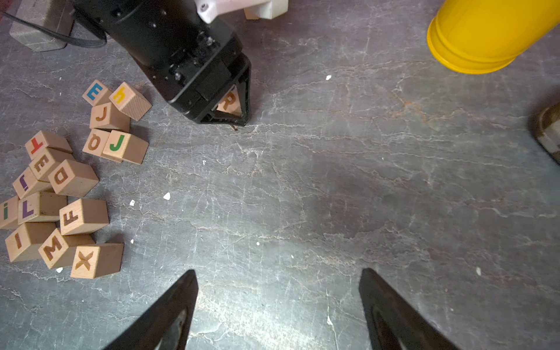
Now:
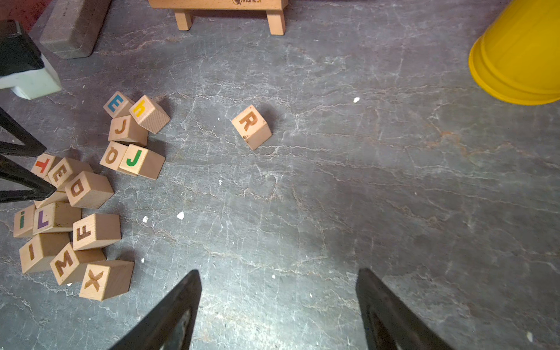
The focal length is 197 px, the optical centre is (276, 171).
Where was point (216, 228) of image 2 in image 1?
[202, 204]
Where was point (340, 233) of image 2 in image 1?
[317, 199]
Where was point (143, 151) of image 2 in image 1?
[126, 136]
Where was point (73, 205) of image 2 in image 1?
[58, 192]
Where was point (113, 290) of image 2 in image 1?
[104, 268]
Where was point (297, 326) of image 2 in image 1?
[280, 284]
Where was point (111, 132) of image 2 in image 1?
[92, 120]
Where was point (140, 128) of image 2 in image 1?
[122, 115]
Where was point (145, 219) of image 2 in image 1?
[132, 202]
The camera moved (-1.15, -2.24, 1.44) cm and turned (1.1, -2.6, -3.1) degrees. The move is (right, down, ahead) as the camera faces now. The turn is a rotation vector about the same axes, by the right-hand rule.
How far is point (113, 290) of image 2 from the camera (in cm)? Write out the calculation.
In image 1: (104, 268)
Lens distortion: small, but non-square pixels can throw off triangulation
Depth: about 20.5 cm
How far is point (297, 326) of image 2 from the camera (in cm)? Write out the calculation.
In image 1: (280, 284)
Lens distortion: small, but non-square pixels can throw off triangulation
Depth: about 18.2 cm
